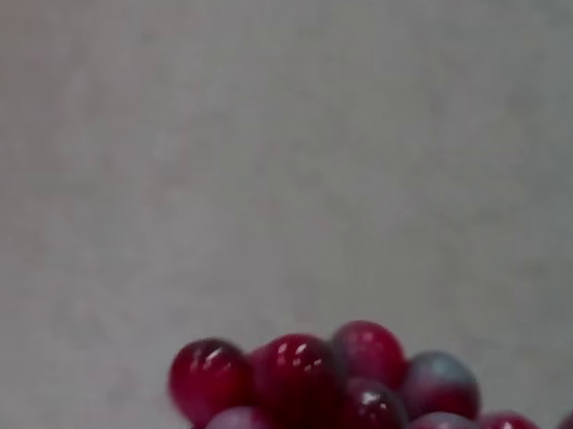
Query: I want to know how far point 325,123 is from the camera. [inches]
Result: Around 21.7 inches.
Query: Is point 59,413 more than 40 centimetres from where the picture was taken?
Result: Yes.
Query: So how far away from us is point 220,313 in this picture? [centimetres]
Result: Depth: 58.8 centimetres.
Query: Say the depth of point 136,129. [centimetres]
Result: Depth: 59.9 centimetres.
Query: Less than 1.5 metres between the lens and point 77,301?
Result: Yes.
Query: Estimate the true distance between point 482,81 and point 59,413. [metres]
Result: 0.371 metres
